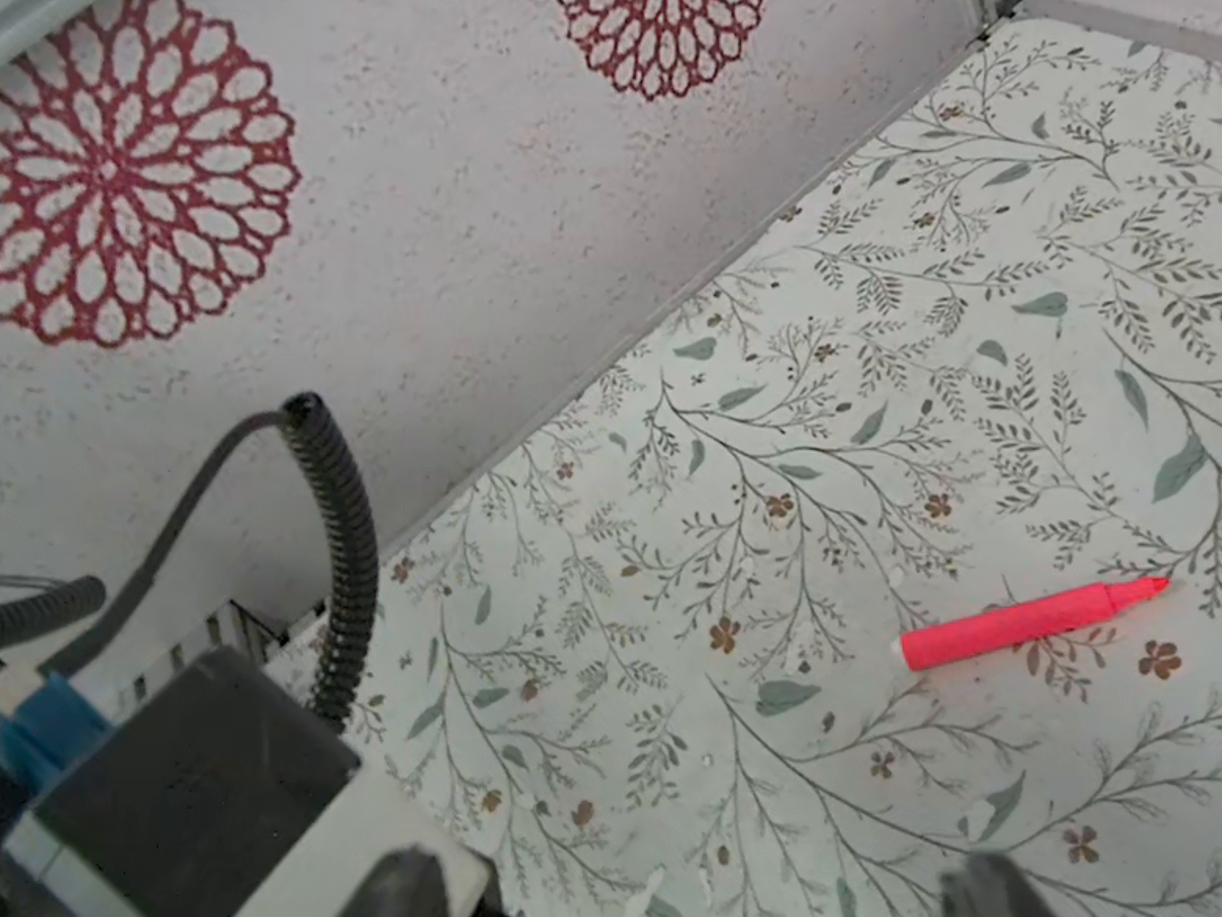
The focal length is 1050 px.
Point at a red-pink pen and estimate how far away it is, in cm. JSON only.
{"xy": [1077, 608], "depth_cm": 45.9}
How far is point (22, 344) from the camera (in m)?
0.618
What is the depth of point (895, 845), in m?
0.436
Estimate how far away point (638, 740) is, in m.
0.523
